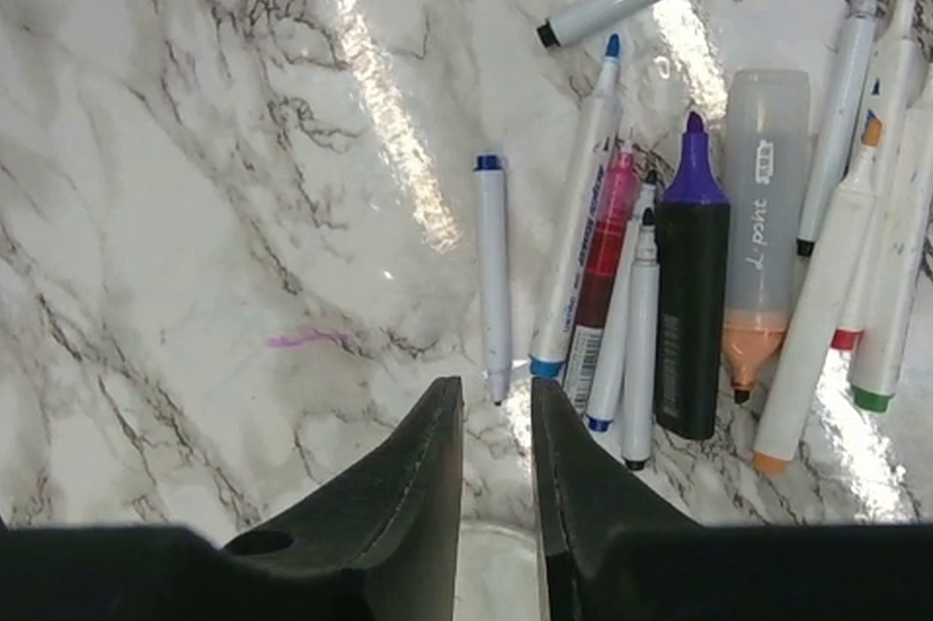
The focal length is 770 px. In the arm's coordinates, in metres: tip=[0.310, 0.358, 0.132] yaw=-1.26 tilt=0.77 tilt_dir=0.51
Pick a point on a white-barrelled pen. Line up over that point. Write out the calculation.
White-barrelled pen: pixel (490, 178)
Spot straight below the gripper: (569, 318)
Gap right in the picture ~ -0.026 m
Gap up in the picture ~ 0.046 m
Picture right, in the arm's axes = (cos(yaw), sin(yaw)) = (cos(-1.26), sin(-1.26)) = (0.306, -0.952)
Picture up, in the arm's axes = (-sin(yaw), cos(yaw)) = (0.952, 0.306)
Move = gap right * picture right + gap up * picture up = -0.026 * (0.306, -0.952) + 0.046 * (0.952, 0.306) = (0.036, 0.039) m
Target = tip + move = (0.310, 0.358) + (0.036, 0.039) = (0.346, 0.397) m
Length of the move = sqrt(0.036**2 + 0.039**2) = 0.053 m
Lined up already (within 0.02 m)? 0.053 >= 0.02, so no
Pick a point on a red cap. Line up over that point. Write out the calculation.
Red cap: pixel (846, 340)
Spot straight below the gripper: (569, 318)
Gap right in the picture ~ 0.085 m
Gap up in the picture ~ -0.005 m
Picture right, in the arm's axes = (cos(yaw), sin(yaw)) = (cos(-1.26), sin(-1.26)) = (0.306, -0.952)
Picture up, in the arm's axes = (-sin(yaw), cos(yaw)) = (0.952, 0.306)
Move = gap right * picture right + gap up * picture up = 0.085 * (0.306, -0.952) + (-0.005) * (0.952, 0.306) = (0.021, -0.082) m
Target = tip + move = (0.310, 0.358) + (0.021, -0.082) = (0.331, 0.276) m
Length of the move = sqrt(0.021**2 + (-0.082)**2) = 0.085 m
Lined up already (within 0.02 m)? 0.085 >= 0.02, so no
